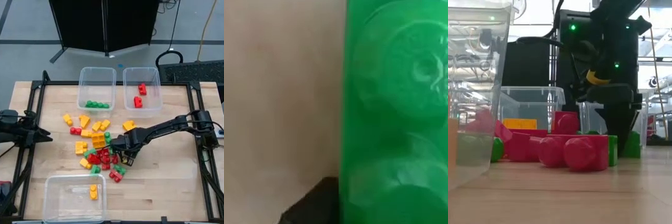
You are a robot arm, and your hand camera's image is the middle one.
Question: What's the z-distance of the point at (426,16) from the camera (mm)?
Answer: Roughly 67 millimetres from the viewpoint.

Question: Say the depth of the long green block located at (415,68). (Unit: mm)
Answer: Its depth is about 65 millimetres.

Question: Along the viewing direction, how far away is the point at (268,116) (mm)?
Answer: It's 104 millimetres away.

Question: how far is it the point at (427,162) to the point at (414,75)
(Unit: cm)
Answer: approx 1.9 centimetres

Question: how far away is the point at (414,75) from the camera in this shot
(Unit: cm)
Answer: I'd estimate 6.5 centimetres.

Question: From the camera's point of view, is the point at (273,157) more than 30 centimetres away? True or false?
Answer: False.

